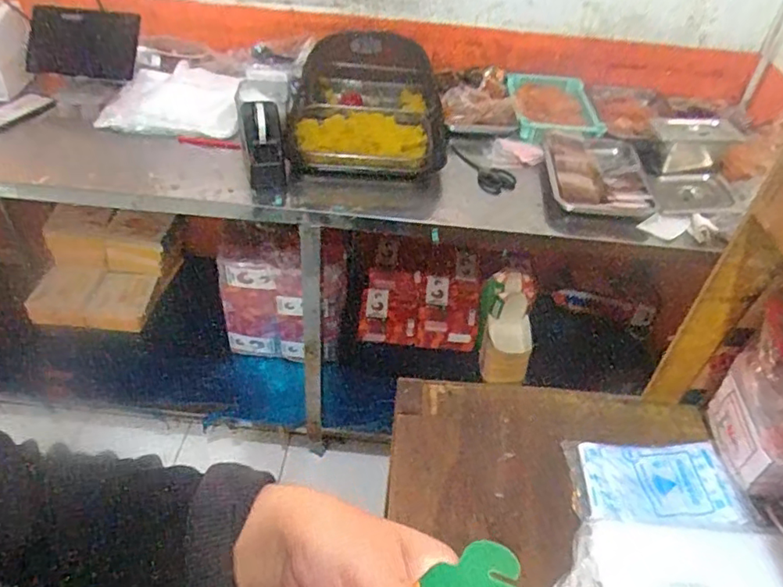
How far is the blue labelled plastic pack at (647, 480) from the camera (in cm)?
71.7
